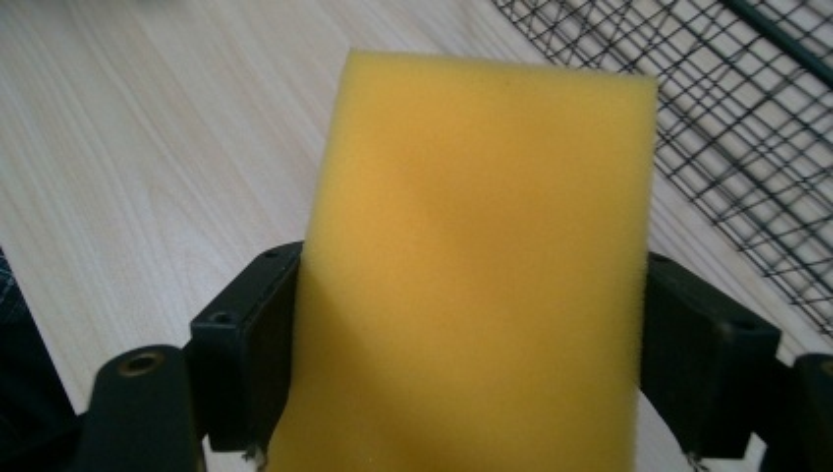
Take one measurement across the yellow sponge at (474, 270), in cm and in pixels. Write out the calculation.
Physical span: about 6.8 cm
Edge pixels: (303, 260), (642, 281)
Apparent span = sqrt((642 - 303)^2 + (281 - 260)^2) = 340 px
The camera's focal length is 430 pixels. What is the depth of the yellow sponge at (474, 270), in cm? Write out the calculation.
Depth = focal length * physical span / apparent span = 430 * 6.8 / 340 = 8.6 cm
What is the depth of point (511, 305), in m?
0.08
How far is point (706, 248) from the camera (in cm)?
17.4
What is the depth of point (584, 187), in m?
0.08
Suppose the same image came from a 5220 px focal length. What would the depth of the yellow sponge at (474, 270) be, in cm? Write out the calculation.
Depth = focal length * physical span / apparent span = 5220 * 6.8 / 340 = 104.4 cm
